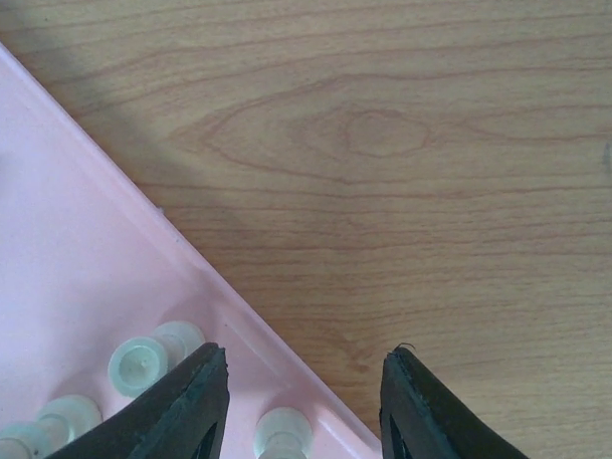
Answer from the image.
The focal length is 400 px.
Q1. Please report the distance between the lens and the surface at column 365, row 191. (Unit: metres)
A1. 0.130 metres

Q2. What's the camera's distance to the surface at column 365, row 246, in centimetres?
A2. 12.7 centimetres

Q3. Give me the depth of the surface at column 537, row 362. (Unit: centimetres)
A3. 12.4 centimetres

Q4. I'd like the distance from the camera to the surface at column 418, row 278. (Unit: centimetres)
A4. 12.6 centimetres

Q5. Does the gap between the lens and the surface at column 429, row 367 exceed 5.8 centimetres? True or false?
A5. True

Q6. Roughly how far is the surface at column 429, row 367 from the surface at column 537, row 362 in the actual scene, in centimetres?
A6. 3.5 centimetres

